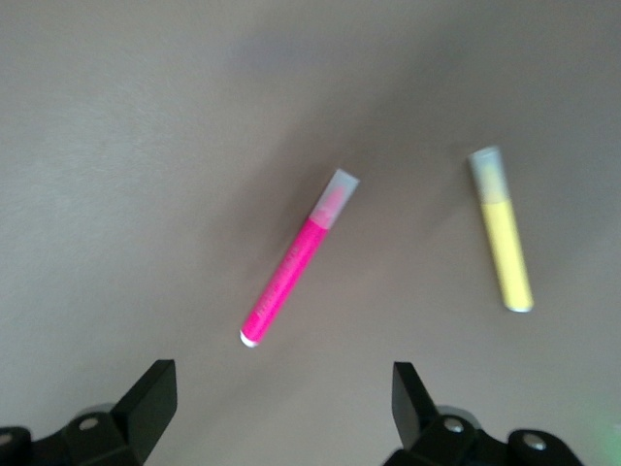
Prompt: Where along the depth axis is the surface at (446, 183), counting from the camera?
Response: Maybe 250 mm.

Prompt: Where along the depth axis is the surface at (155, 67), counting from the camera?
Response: Maybe 200 mm.

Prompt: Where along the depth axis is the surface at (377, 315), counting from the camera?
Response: Maybe 278 mm.

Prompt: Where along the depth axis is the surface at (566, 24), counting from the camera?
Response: Maybe 227 mm.

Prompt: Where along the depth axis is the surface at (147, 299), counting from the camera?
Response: Maybe 245 mm.

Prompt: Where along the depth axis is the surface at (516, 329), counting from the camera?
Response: Maybe 305 mm.

